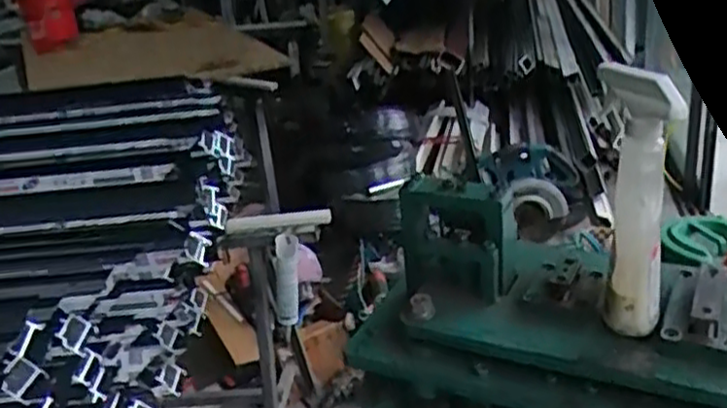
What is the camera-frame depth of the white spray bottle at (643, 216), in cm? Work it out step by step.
Edge pixels: (638, 67), (643, 337)
True span across the view: about 26.0 cm
Apparent span = sqrt((643 - 638)^2 + (337 - 67)^2) = 270 px
Focal length: about 730 px
Depth = focal length * true span / apparent span = 730 * 26.0 / 270 = 70.3 cm
